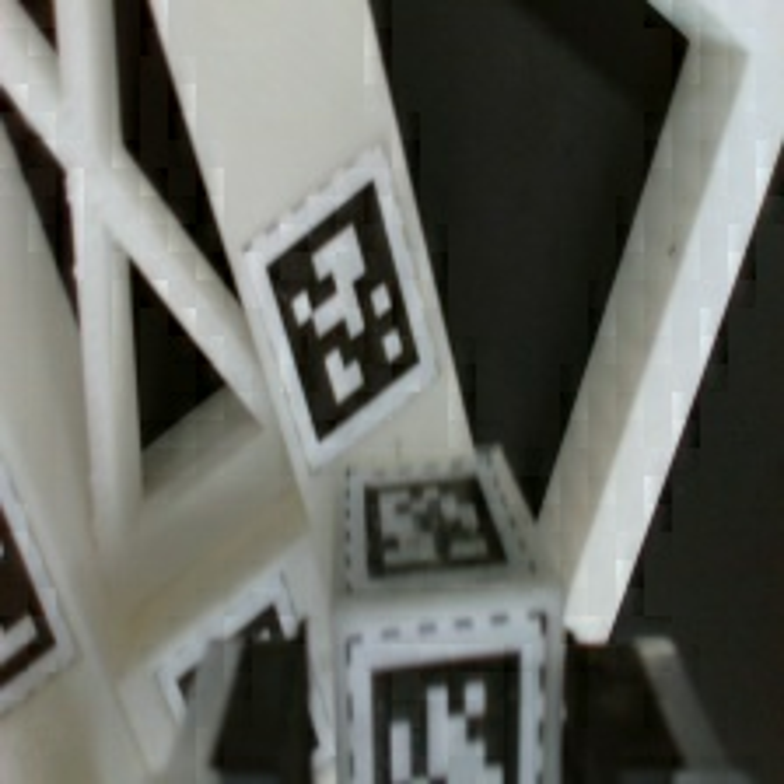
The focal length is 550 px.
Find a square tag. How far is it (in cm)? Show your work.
Position in the image: (341, 313)
Opposite edges: (264, 328), (417, 291)
Size in the image = √((417 − 264)² + (328 − 291)²) = 157 px
Physical size ≈ 2.6 cm
Depth = focal length × physical size ÷ size in the image = 550 × 2.6 ÷ 157 = 9.1 cm
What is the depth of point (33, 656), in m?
0.097
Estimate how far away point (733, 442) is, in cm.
23.2
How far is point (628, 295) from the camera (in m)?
0.198
